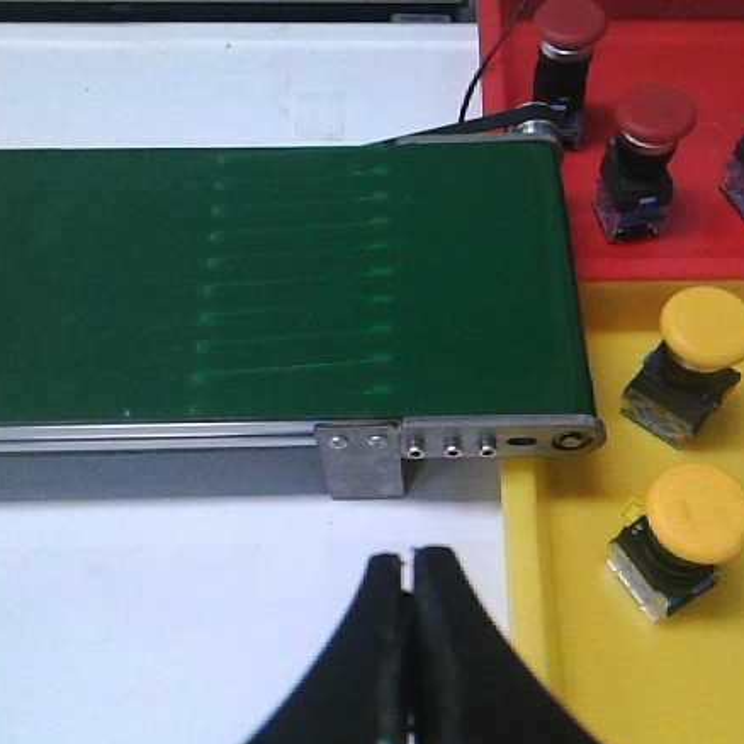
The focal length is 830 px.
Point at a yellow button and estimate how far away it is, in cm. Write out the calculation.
Location: (698, 510)
Opposite edges: (700, 464), (700, 563)
Apparent span = 563 - 464 = 99 px
Actual span ≈ 3.6 cm
Distance from the camera = focal length × actual span / apparent span = 830 × 3.6 / 99 = 30.2 cm
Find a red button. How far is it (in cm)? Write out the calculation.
Location: (574, 29)
Opposite edges: (535, 25), (607, 25)
Apparent span = 607 - 535 = 72 px
Actual span ≈ 3.6 cm
Distance from the camera = focal length × actual span / apparent span = 830 × 3.6 / 72 = 41.5 cm
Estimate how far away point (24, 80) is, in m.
0.53
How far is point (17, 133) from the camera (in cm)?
51.0
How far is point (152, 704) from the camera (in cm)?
34.1
